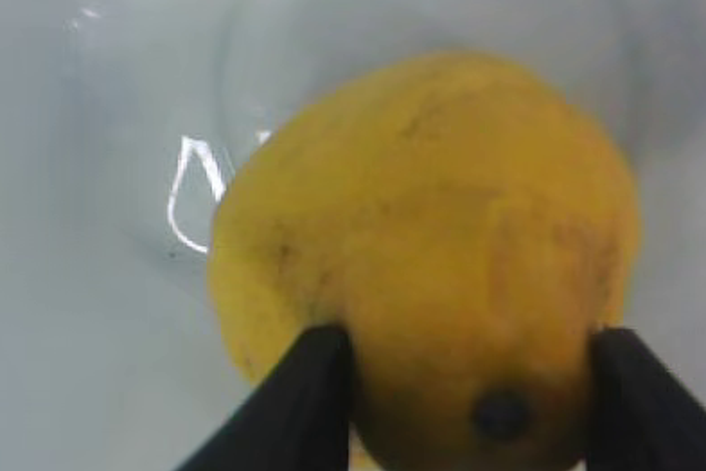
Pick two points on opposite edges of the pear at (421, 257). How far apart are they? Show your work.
Real size ≈ 6.9 cm
Opposite edges: (360, 468), (482, 52)
Size in the image = sqrt((482 - 360)^2 + (468 - 52)^2) = 434 px
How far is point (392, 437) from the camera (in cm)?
10.6
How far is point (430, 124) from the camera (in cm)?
12.7
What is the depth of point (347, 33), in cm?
18.9
